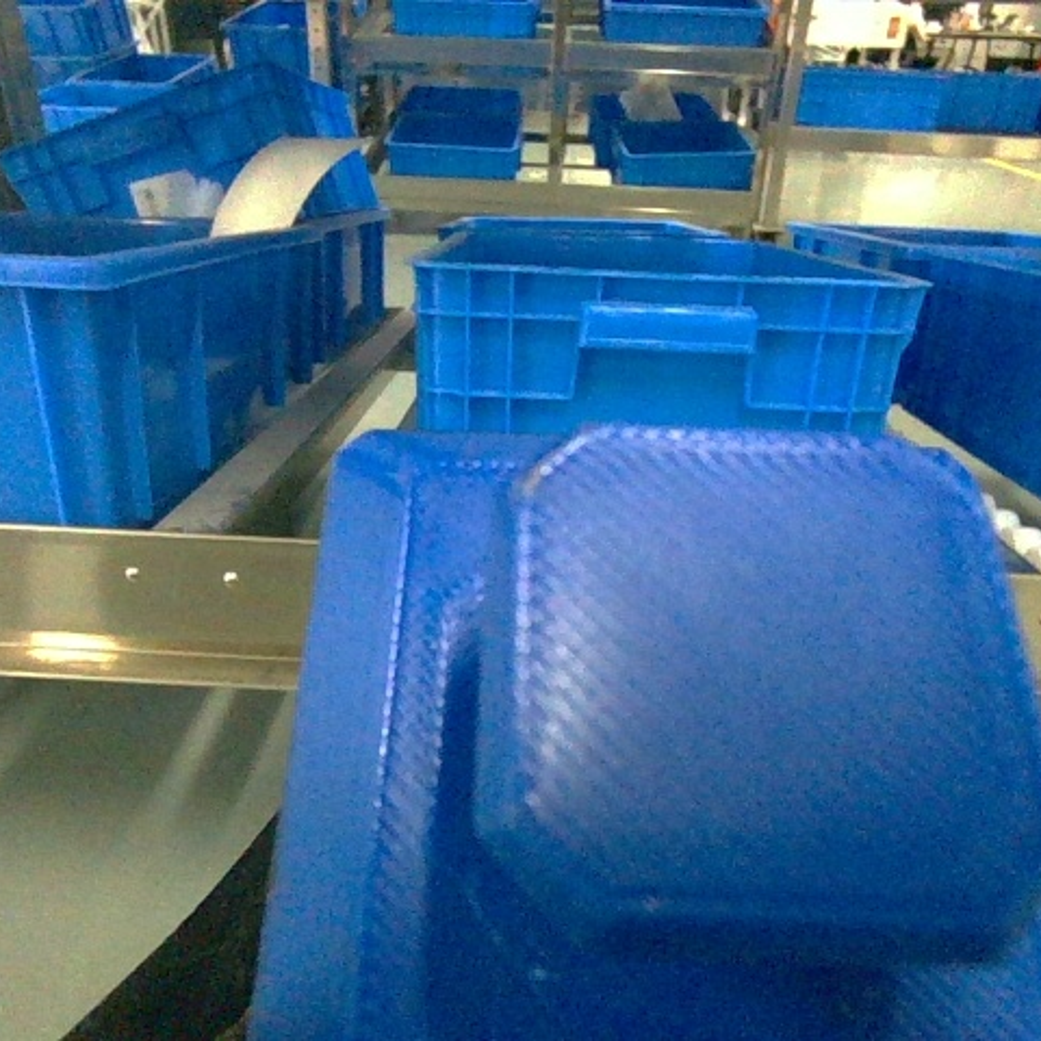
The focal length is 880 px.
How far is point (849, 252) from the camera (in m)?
1.050
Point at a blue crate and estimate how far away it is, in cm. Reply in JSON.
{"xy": [560, 326], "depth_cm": 52.3}
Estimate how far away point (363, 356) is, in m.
0.988
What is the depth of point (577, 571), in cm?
6.2
